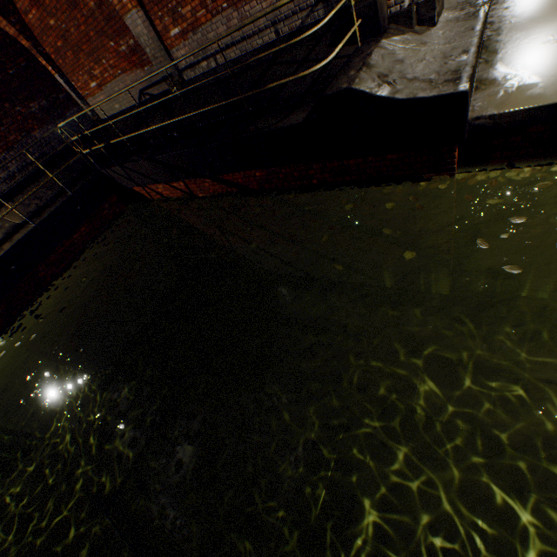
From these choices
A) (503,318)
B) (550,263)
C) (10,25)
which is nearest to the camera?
(550,263)

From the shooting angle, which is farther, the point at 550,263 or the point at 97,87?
the point at 97,87

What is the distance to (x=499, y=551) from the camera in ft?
14.3

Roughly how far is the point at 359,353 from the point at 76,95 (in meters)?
12.0

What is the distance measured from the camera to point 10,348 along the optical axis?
14.0 metres

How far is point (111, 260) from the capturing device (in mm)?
8781

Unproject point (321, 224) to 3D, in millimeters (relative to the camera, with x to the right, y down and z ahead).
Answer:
(932, -1158, 6023)

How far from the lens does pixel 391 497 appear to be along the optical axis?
17.3 ft

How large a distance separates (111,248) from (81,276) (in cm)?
119

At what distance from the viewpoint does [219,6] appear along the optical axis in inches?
218

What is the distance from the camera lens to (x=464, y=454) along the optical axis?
510cm

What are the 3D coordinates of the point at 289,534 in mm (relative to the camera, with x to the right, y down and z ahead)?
(211, 4968, 5398)

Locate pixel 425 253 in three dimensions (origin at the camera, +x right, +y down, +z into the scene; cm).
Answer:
(285, -48, 541)

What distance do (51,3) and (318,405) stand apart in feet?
39.8

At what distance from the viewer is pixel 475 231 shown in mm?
4762

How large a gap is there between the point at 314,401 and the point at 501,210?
17.8 ft

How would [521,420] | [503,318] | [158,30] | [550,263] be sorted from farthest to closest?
1. [158,30]
2. [503,318]
3. [521,420]
4. [550,263]

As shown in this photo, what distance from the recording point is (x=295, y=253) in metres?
4.29

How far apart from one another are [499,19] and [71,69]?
11.0 m

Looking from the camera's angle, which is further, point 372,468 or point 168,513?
point 168,513

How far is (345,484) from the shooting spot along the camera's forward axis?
5.52m

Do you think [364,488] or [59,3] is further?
[59,3]

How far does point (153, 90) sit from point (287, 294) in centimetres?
699
